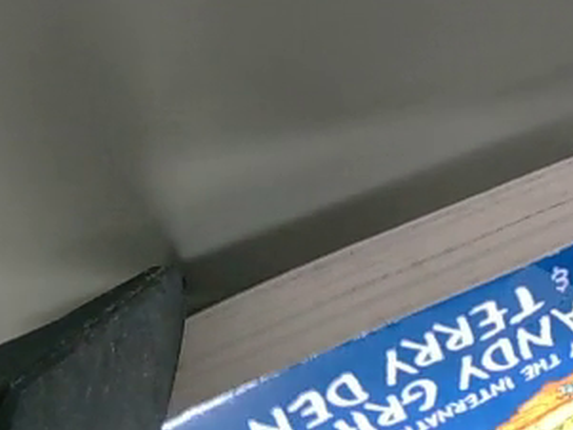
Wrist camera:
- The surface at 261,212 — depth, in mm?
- That's 149 mm.
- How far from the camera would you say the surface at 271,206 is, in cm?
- Roughly 14.9 cm from the viewpoint.
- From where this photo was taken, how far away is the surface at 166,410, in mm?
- 143 mm.
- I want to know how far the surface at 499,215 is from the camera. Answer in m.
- The surface at 499,215 sits about 0.145 m away.
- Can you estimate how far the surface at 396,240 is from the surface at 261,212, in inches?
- roughly 1.1 in
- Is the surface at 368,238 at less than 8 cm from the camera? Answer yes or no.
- No.
